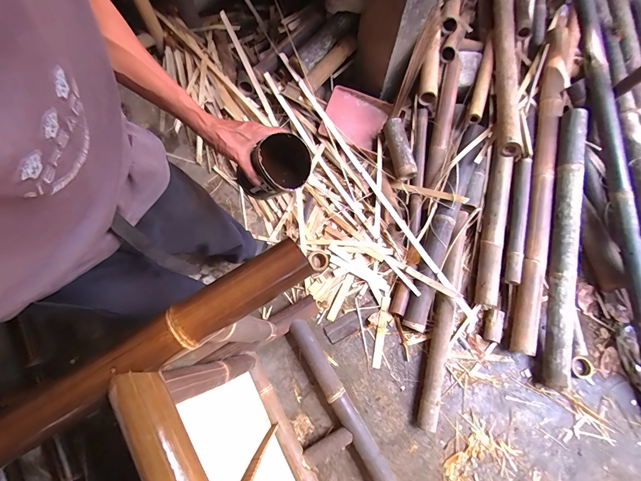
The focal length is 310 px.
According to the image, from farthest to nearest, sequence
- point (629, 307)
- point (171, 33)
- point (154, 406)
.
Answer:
point (171, 33) > point (629, 307) > point (154, 406)

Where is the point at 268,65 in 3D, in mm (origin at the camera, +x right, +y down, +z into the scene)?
(-251, -849, 1479)

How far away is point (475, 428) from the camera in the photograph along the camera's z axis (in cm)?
111.0

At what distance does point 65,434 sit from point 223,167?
1.128 metres

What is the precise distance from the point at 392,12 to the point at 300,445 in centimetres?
158.4

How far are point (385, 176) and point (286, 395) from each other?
0.981 meters

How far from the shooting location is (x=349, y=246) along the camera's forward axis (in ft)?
4.163

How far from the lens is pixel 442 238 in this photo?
122.7 cm

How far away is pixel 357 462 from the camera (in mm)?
1074

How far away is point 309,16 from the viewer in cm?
145.8

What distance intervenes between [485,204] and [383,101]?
674 mm

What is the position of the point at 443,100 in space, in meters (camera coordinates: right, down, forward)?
(0.569, -0.651, 1.416)

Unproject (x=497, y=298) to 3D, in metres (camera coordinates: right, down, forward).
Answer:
(0.698, 0.227, 1.203)

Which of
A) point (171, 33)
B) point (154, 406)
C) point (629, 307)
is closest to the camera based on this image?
point (154, 406)

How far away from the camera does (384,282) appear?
4.109ft

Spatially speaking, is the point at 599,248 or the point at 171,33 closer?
the point at 599,248

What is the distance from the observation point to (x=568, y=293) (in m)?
1.116

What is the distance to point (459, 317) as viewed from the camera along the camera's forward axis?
3.943 ft

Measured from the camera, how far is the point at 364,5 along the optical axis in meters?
1.238

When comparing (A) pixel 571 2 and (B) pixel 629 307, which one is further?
(A) pixel 571 2

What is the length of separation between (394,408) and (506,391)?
0.423 metres

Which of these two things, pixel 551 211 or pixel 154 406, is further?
pixel 551 211

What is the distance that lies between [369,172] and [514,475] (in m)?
1.252
